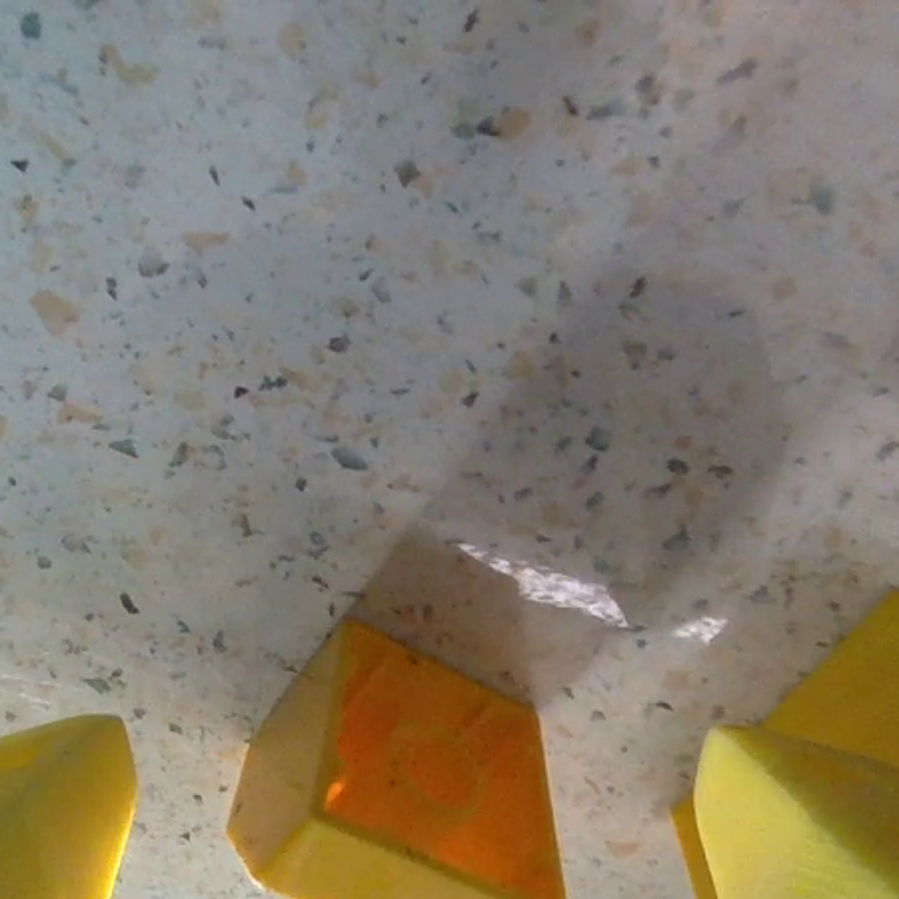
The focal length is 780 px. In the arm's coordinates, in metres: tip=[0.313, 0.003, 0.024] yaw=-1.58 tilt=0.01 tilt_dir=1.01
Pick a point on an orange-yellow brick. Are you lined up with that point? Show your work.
Orange-yellow brick: at (432, 800)
Where the gripper would land: (412, 764)
Gap right in the picture: about 0.002 m
Gap up in the picture: about 0.002 m
Picture right, in the arm's axes = (cos(yaw), sin(yaw)) = (cos(-1.58), sin(-1.58)) = (-0.009, -1.000)
Picture up, in the arm's axes = (-sin(yaw), cos(yaw)) = (1.000, -0.009)
Move = gap right * picture right + gap up * picture up = 0.002 * (-0.009, -1.000) + 0.002 * (1.000, -0.009) = (0.002, -0.002) m
Target = tip + move = (0.313, 0.003) + (0.002, -0.002) = (0.315, 0.001) m
Length of the move = sqrt(0.002^2 + (-0.002)^2) = 0.003 m
Lined up (within 0.02 m)? 0.003 < 0.02, so yes
